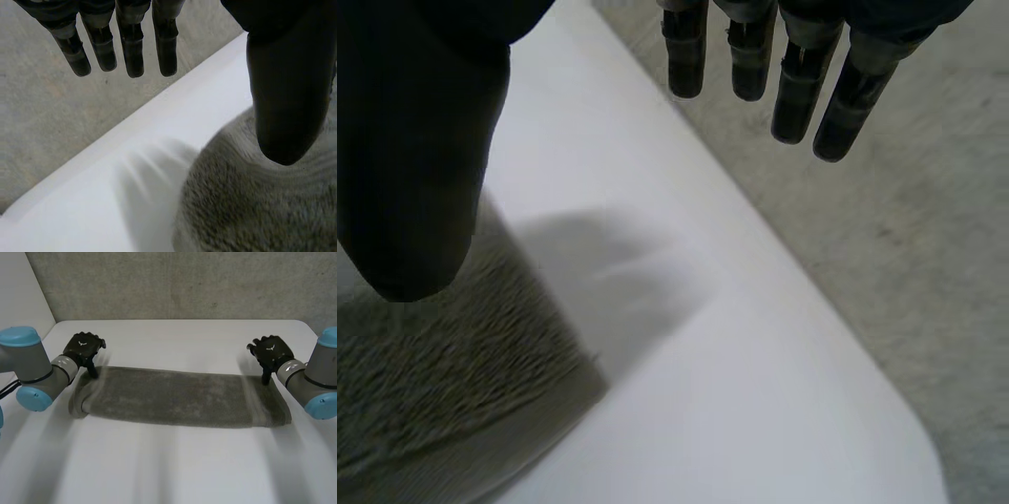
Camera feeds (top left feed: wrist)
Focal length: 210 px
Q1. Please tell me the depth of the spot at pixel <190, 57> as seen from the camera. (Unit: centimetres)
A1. roughly 57.4 cm

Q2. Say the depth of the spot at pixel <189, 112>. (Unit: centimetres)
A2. roughly 35.8 cm

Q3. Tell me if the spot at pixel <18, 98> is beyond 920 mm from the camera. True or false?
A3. false

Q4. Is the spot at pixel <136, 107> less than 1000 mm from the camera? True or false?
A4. true

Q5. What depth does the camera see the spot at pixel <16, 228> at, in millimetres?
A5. roughly 333 mm

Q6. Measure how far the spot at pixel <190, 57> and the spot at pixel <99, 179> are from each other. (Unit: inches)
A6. roughly 16.1 in

